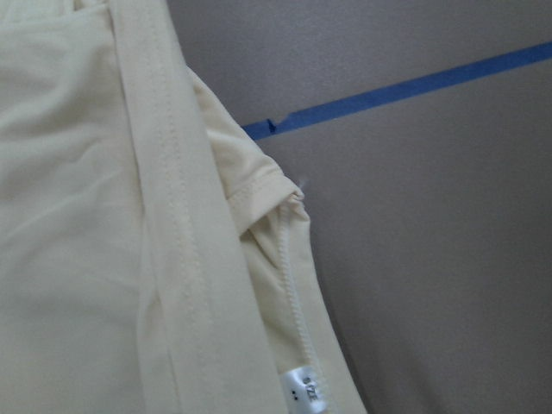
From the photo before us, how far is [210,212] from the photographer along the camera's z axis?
0.593ft

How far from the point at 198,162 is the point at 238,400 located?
10.4 centimetres

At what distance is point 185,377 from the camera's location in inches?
6.34

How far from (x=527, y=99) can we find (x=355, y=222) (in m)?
0.122

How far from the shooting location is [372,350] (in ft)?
0.615

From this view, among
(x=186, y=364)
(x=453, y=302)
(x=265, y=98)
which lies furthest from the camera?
(x=265, y=98)

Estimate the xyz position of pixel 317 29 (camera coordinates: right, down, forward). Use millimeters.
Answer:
(24, -104, 235)

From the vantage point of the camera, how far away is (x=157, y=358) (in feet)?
0.558

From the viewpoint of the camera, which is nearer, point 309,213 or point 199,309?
point 199,309

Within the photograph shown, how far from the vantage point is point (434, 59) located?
9.01 inches

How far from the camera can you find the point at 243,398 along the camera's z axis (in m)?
0.157

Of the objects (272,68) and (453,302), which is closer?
(453,302)

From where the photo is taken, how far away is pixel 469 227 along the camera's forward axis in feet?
0.667

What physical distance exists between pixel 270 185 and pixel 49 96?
12.8cm

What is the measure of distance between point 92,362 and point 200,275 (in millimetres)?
66

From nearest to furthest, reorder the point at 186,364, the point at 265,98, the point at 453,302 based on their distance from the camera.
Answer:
the point at 186,364
the point at 453,302
the point at 265,98

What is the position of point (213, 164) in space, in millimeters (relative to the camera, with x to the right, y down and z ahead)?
(-30, -20, 189)

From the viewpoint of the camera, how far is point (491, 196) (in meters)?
0.208

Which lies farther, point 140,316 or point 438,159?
point 438,159

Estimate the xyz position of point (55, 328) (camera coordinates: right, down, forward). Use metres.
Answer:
(-0.102, 0.057, 0.184)

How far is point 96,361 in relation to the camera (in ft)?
0.591

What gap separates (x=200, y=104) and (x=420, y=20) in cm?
14.1
